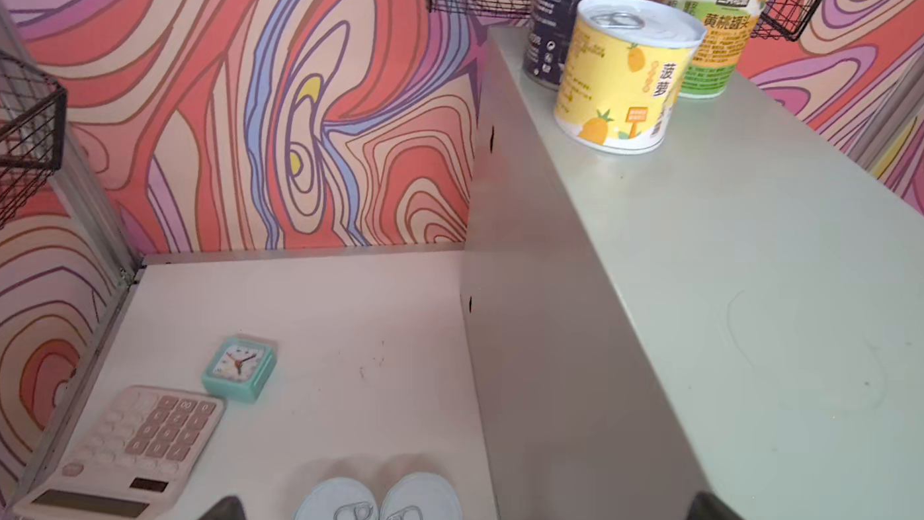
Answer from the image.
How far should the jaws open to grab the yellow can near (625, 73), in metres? 0.066 m.
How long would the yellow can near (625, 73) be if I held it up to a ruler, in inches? 3.6 in.
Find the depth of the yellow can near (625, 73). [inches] 9.8 in.
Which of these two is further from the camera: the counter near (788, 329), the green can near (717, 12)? The green can.
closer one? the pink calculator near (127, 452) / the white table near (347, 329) The pink calculator.
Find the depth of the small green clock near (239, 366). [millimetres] 523 mm.
